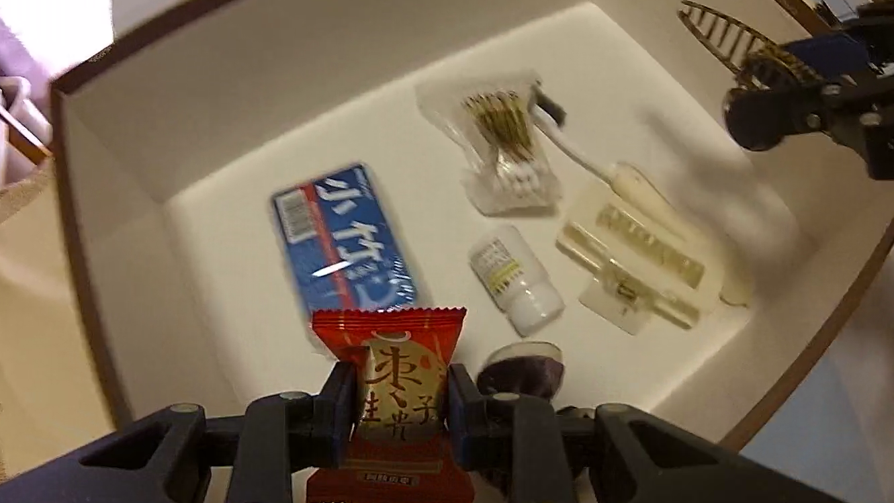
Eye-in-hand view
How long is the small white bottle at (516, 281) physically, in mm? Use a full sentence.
The longest side of the small white bottle at (516, 281) is approximately 47 millimetres.

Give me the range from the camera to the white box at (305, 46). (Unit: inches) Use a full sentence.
The camera sees the white box at (305, 46) at a depth of 9.3 inches.

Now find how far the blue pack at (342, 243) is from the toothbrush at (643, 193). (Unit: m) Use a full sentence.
The 3D distance between the toothbrush at (643, 193) and the blue pack at (342, 243) comes to 0.157 metres.

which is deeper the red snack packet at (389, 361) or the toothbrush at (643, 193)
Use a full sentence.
In this photo, of the red snack packet at (389, 361) and the toothbrush at (643, 193), the more distant one is the toothbrush.

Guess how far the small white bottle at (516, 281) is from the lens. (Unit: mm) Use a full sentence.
The depth of the small white bottle at (516, 281) is 219 millimetres.

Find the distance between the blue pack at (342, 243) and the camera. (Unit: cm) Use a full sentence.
The blue pack at (342, 243) lies at roughly 22.4 centimetres from the camera.

